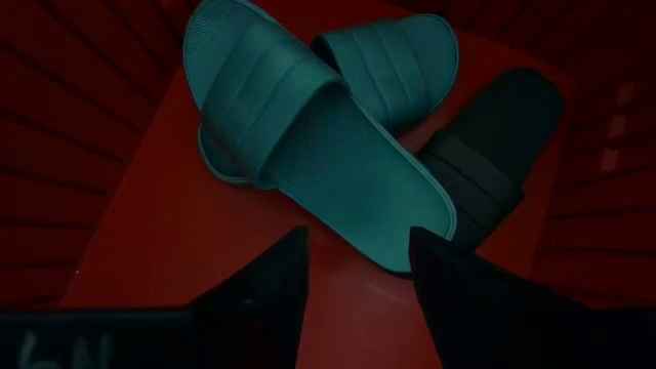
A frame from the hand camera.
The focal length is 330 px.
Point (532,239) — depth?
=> 0.31 m
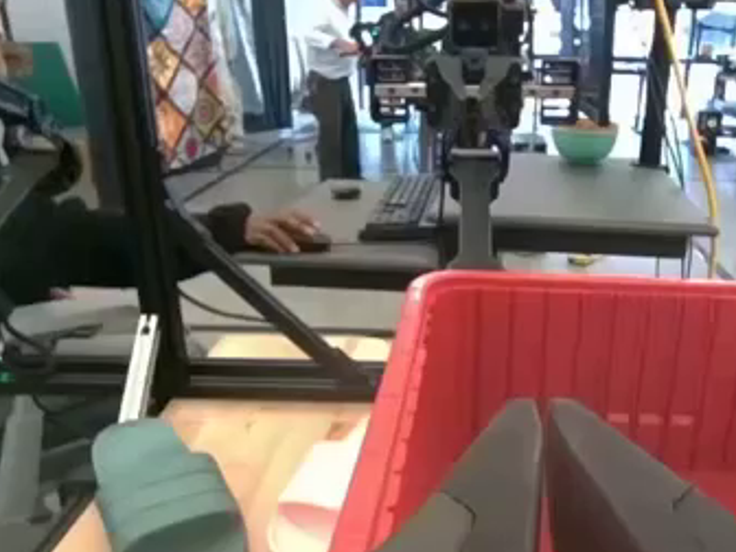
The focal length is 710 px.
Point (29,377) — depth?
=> 0.92 m
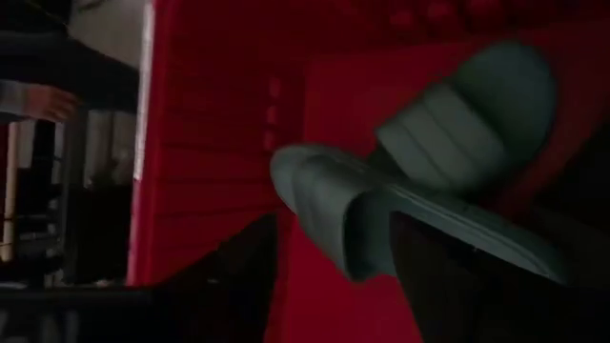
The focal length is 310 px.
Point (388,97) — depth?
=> 0.33 m
